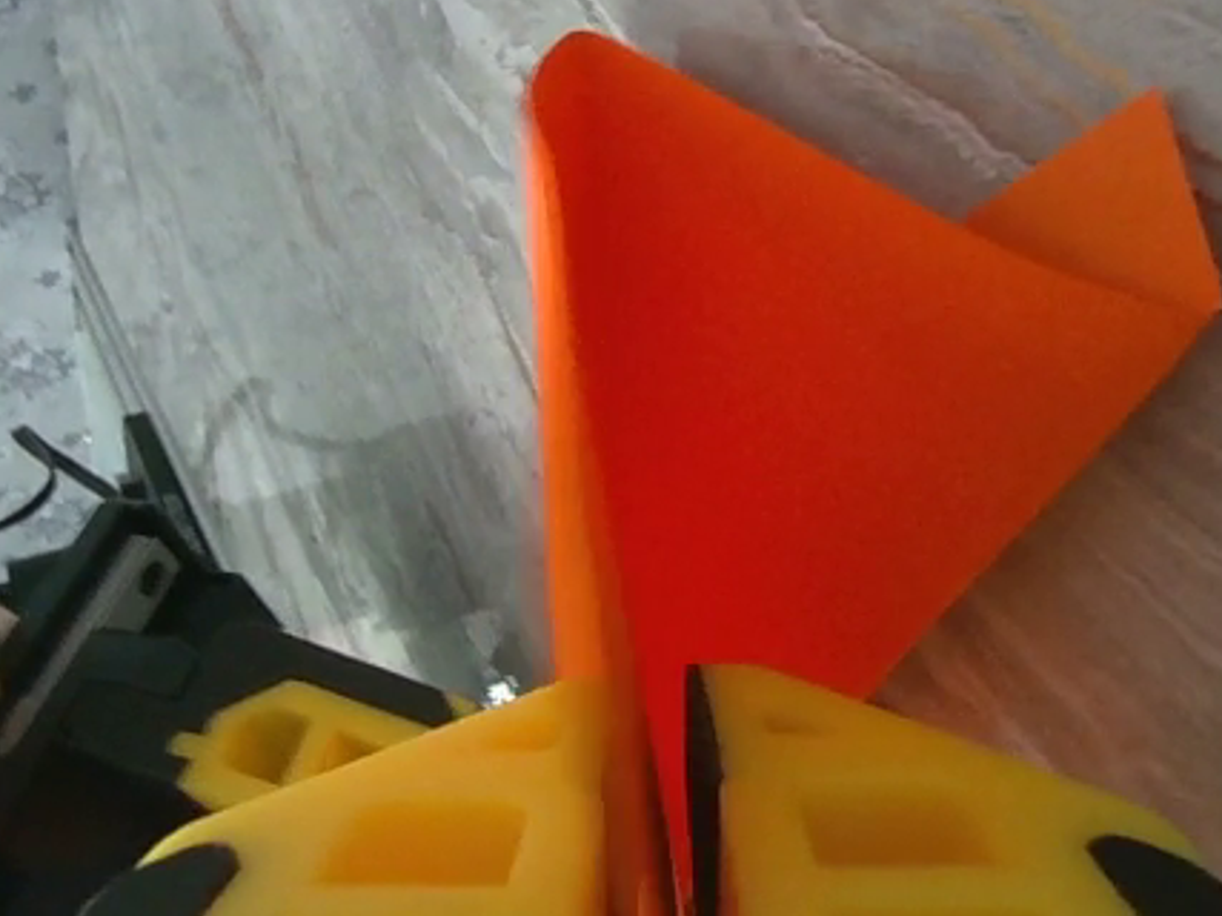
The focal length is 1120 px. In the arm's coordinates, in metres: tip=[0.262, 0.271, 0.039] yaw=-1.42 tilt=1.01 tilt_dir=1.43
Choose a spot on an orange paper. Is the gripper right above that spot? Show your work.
Orange paper: pixel (822, 390)
Spot straight below the gripper: (820, 661)
Error right in the picture ≈ 0.000 m
Error up in the picture ≈ 0.025 m
Picture right, in the arm's axes = (cos(yaw), sin(yaw)) = (cos(-1.42), sin(-1.42)) = (0.150, -0.989)
Picture up, in the arm's axes = (-sin(yaw), cos(yaw)) = (0.989, 0.150)
Move = error right × picture right + error up × picture up = 0.000 × (0.150, -0.989) + 0.025 × (0.989, 0.150) = (0.025, 0.004) m
Target = tip + move = (0.262, 0.271) + (0.025, 0.004) = (0.287, 0.275) m
Distance to move = √(0.025² + 0.004²) = 0.025 m
Lined up (within 0.02 m)? 0.025 ≥ 0.02, so no
